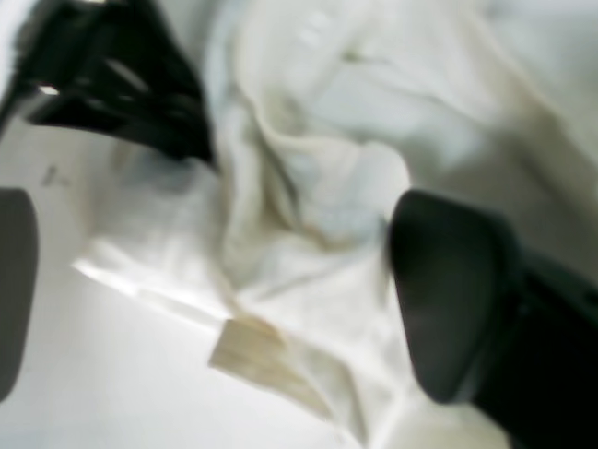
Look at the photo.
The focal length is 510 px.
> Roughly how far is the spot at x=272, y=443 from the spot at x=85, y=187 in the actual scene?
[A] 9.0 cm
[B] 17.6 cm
[B] 17.6 cm
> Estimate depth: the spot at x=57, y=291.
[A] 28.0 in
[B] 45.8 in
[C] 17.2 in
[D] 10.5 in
[D] 10.5 in
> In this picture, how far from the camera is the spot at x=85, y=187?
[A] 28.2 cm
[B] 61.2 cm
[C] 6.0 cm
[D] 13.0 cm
[A] 28.2 cm
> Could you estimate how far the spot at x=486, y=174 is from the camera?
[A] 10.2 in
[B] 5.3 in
[A] 10.2 in
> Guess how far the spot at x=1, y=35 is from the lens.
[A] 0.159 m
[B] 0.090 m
[A] 0.159 m
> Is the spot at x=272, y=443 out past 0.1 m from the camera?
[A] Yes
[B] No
[A] Yes
